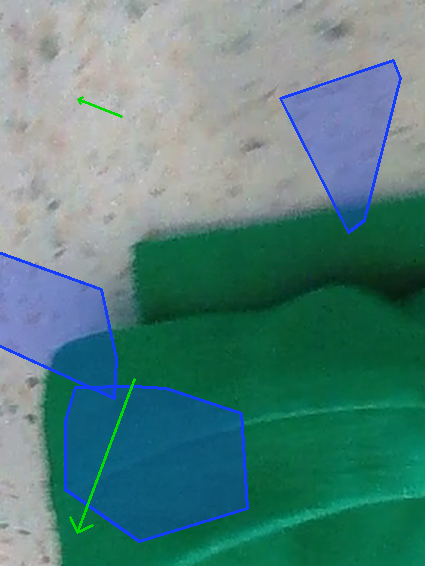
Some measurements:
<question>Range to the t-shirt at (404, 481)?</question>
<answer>11.0 centimeters</answer>
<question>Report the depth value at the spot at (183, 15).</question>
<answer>13.3 centimeters</answer>
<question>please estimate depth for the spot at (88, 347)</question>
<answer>12.8 centimeters</answer>
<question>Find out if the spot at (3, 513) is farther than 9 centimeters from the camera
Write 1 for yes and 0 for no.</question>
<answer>1</answer>
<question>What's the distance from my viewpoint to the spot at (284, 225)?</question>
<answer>13.9 centimeters</answer>
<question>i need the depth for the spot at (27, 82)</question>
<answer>13.7 centimeters</answer>
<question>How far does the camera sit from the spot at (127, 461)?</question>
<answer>11.7 centimeters</answer>
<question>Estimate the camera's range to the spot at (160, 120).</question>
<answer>13.7 centimeters</answer>
